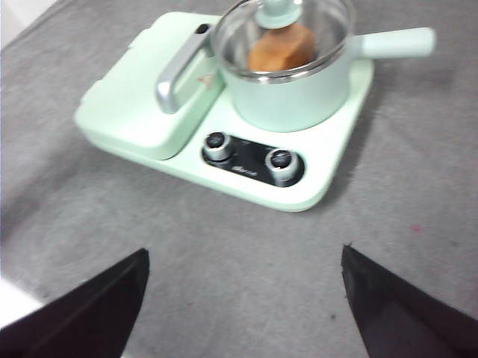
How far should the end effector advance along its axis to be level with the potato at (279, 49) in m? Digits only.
0.290
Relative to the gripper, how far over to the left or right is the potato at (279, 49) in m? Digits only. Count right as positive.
0.037
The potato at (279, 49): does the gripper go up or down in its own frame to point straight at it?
up
